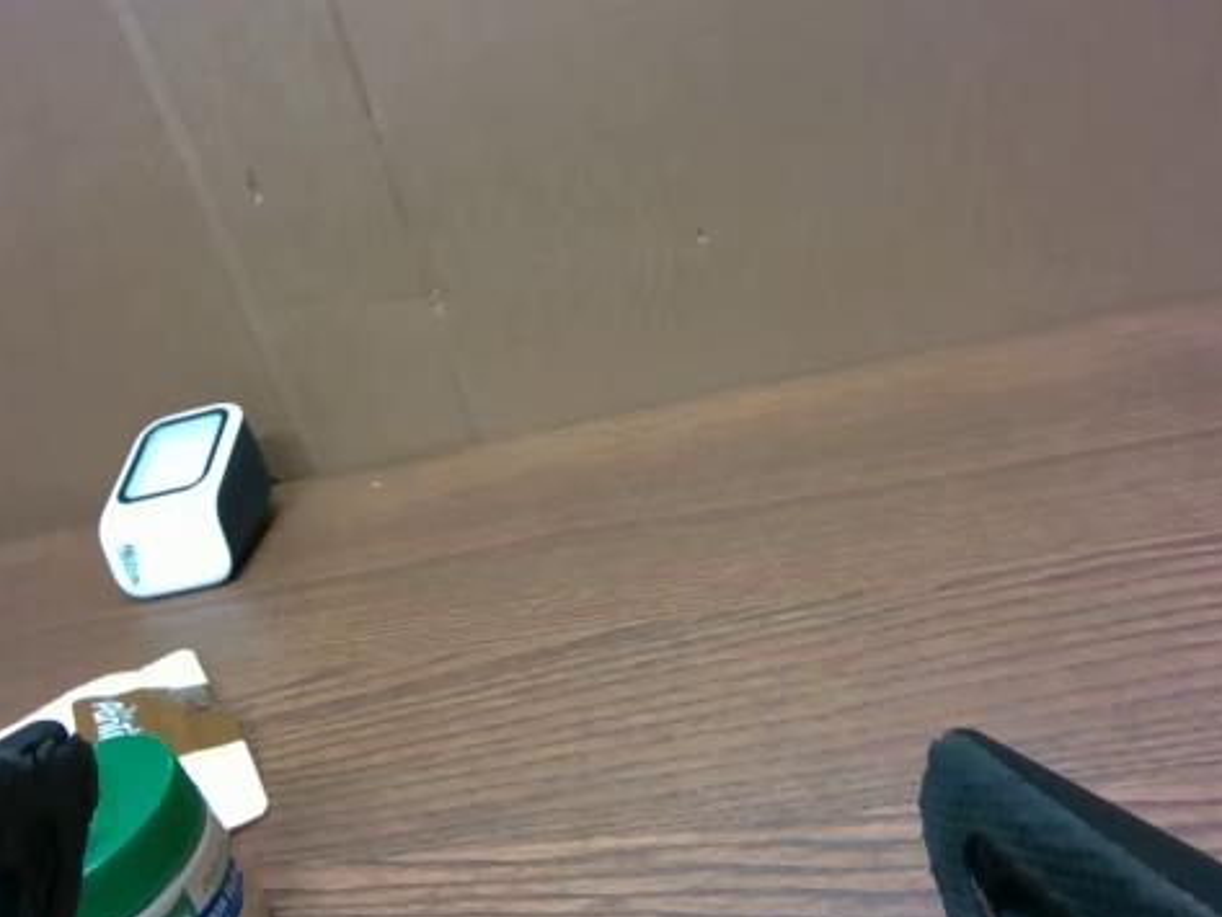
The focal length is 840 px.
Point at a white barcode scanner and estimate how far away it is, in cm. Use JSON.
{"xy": [184, 515], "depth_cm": 54.7}
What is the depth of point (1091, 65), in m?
0.49
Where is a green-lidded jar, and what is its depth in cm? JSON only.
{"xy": [161, 874], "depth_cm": 25.4}
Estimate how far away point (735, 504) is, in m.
0.48
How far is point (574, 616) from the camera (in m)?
0.43
